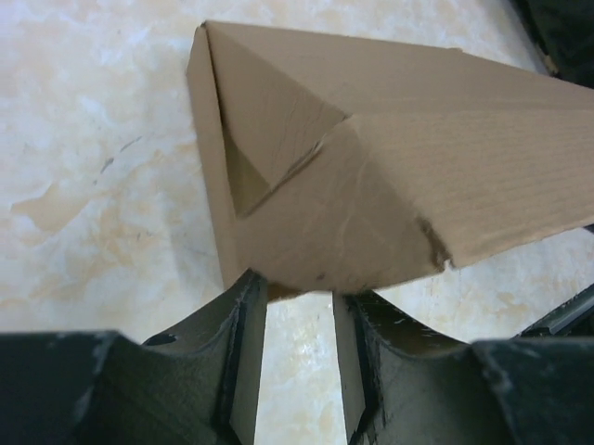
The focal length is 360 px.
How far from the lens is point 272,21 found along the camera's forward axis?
1.106 feet

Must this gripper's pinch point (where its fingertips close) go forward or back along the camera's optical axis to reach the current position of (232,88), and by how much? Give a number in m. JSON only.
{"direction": "forward", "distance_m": 0.059}

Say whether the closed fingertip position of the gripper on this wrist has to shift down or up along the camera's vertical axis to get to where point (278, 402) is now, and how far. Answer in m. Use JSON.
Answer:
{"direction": "down", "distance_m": 0.119}

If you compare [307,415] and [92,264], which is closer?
[92,264]

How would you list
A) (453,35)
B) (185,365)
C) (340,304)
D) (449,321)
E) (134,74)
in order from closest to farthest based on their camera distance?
(185,365), (340,304), (134,74), (449,321), (453,35)

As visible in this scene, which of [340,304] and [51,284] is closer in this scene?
[340,304]

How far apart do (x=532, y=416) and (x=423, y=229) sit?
0.207ft

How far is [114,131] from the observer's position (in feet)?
0.86

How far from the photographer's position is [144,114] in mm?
272

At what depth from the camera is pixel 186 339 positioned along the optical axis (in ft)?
0.24

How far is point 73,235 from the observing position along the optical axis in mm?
239

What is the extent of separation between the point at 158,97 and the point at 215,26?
0.265ft

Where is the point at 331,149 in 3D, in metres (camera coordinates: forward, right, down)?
(0.119, 0.010, -0.024)

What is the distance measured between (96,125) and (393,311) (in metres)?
0.25

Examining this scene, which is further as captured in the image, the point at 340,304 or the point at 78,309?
the point at 78,309

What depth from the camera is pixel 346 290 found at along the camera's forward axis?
0.365ft

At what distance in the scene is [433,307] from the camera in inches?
14.15

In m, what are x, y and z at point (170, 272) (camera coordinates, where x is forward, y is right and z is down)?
(0.260, -0.095, 0.035)

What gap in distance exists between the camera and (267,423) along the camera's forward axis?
0.889 feet

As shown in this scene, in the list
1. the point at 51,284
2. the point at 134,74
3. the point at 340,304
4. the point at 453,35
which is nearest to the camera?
the point at 340,304

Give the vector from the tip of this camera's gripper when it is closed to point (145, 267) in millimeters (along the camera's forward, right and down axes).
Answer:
(105, -111, 12)

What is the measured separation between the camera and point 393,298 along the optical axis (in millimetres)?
341

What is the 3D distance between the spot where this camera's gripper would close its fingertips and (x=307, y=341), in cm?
16.6

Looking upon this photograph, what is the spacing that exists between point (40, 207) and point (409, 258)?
24.4 cm

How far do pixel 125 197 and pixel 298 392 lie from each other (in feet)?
0.65

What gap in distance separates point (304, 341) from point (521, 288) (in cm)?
28.5

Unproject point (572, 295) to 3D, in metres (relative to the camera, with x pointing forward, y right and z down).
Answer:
(0.461, 0.348, 0.093)
